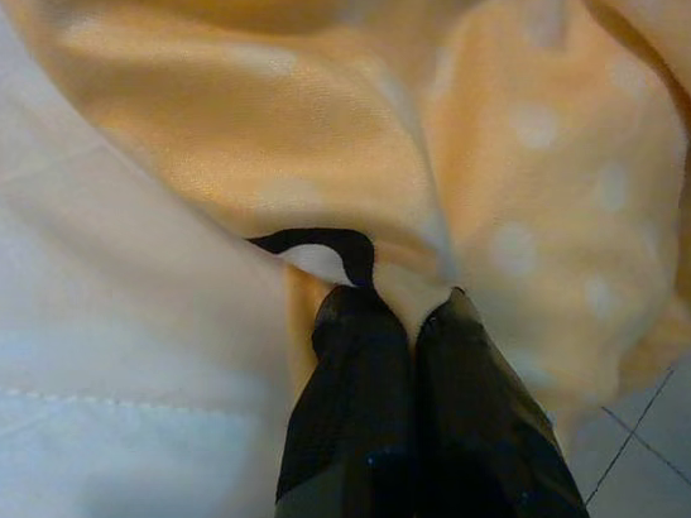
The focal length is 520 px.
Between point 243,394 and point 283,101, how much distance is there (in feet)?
0.182

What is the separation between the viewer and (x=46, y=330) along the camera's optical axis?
0.316ft

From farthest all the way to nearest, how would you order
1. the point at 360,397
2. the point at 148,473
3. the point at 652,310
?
the point at 652,310 → the point at 148,473 → the point at 360,397

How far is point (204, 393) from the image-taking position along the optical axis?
0.098m

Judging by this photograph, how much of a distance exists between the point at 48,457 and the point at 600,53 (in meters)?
0.132

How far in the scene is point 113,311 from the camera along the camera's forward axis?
9.7 cm

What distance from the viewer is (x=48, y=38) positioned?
0.075 meters

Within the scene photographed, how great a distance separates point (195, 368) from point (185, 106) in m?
0.048

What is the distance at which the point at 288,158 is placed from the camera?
0.078 m

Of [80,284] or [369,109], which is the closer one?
[369,109]

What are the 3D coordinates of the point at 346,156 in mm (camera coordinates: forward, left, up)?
(77, 0, 15)

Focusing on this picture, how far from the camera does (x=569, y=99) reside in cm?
10.0

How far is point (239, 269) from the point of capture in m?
0.100

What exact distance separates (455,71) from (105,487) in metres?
0.100

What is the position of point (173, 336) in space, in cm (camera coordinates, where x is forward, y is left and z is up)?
(9.7, 3.2, -1.5)

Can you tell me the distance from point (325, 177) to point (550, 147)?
4.7cm

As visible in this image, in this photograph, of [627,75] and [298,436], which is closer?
[298,436]

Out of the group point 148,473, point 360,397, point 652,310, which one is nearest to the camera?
point 360,397

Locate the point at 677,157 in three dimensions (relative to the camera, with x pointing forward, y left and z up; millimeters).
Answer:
(116, -76, 23)

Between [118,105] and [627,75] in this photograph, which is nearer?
[118,105]

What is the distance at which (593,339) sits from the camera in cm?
11.0

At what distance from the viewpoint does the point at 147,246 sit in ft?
0.318
